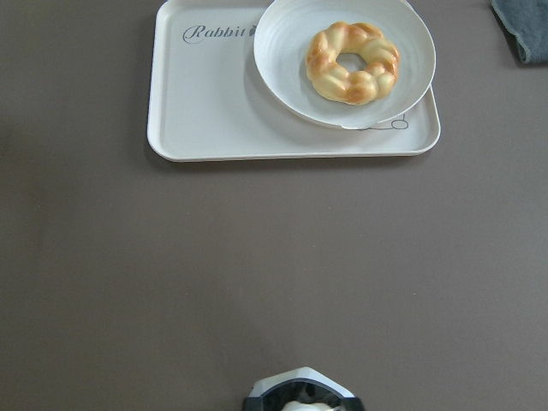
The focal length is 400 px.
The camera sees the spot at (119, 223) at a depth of 38 centimeters.
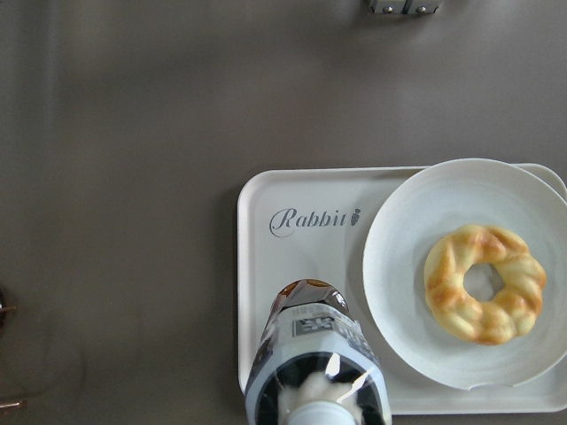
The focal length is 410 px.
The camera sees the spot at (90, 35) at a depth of 40 centimeters.
